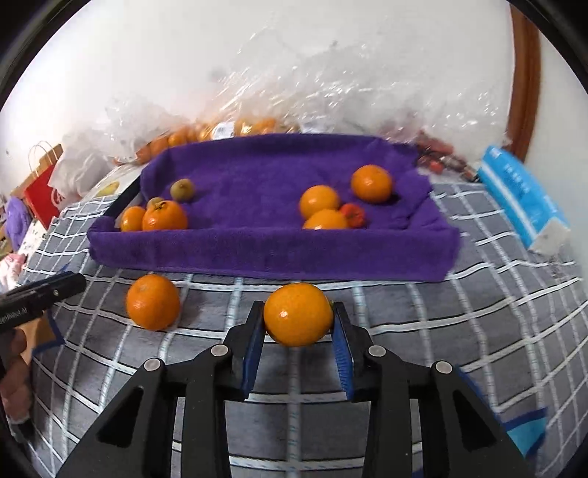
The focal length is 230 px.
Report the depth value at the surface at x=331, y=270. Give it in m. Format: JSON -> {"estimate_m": 0.152}
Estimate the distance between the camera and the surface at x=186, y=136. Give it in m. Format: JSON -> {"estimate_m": 0.387}
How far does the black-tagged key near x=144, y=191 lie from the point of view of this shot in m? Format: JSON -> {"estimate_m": null}
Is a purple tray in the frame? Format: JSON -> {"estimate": true}
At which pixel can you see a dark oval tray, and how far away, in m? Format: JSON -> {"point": null, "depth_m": null}
